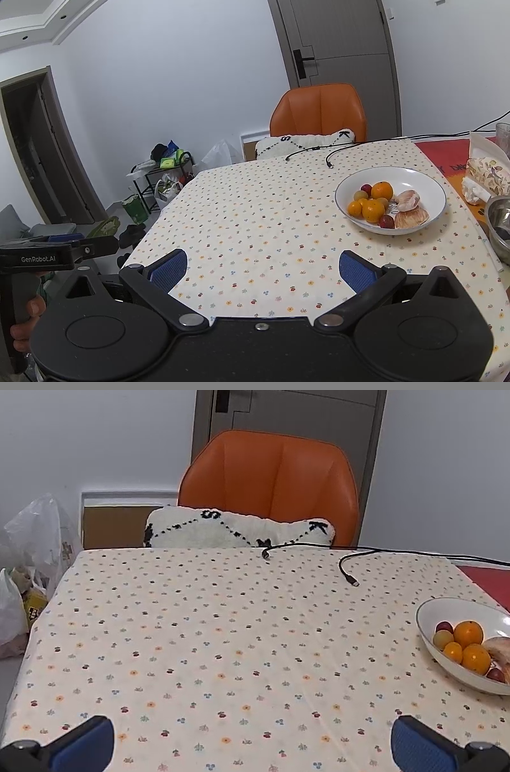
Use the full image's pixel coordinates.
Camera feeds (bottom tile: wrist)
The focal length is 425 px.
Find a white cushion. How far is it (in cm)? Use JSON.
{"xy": [237, 529], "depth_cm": 103.9}
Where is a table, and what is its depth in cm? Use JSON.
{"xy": [203, 648], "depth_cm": 46.3}
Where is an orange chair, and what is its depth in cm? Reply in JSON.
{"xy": [269, 489], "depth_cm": 112.6}
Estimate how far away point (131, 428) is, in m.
1.627
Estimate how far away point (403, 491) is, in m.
1.721
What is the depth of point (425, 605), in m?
0.535
